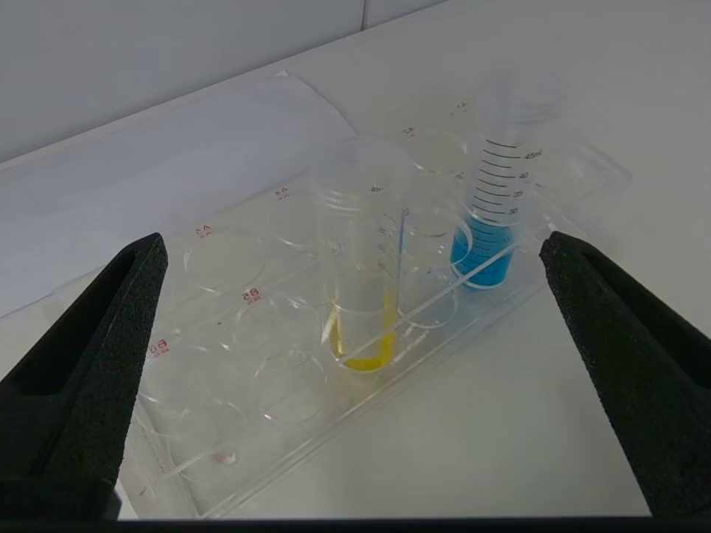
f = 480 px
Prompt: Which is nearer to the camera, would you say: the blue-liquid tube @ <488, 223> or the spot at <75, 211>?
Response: blue-liquid tube @ <488, 223>

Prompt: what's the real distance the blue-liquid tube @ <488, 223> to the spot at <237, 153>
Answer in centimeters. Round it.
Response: 18

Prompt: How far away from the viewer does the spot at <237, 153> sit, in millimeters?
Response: 315

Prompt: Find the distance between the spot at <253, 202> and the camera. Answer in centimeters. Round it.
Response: 29

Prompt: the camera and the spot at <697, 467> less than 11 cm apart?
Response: Yes

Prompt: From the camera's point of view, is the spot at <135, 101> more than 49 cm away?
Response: No

